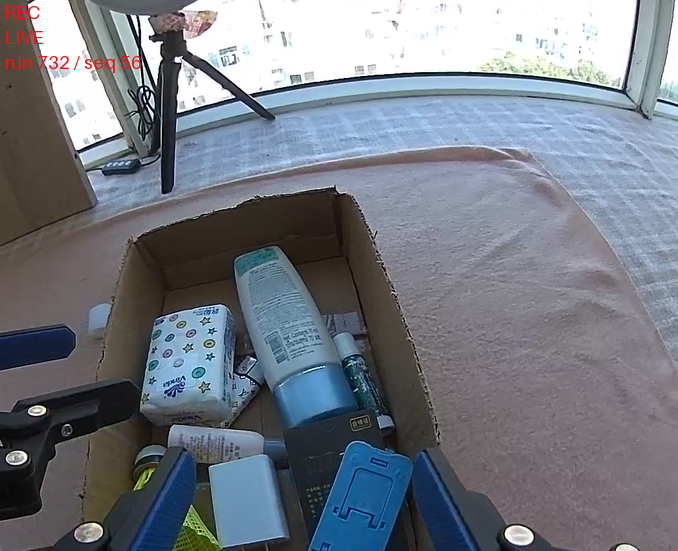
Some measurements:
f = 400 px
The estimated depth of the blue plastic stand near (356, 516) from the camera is seventeen centimetres.
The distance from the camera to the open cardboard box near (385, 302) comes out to twenty-three centimetres.
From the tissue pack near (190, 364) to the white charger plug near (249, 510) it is nine centimetres.
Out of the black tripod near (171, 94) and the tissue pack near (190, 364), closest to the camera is the tissue pack.
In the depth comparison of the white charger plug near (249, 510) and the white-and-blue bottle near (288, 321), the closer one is the white charger plug.
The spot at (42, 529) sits eighteen centimetres from the camera.
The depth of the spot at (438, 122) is fifty centimetres.
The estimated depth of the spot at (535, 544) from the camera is six centimetres.
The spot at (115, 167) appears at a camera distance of fifty centimetres.
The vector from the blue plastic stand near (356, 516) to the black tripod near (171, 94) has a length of forty-five centimetres.
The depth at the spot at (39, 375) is twenty-seven centimetres.
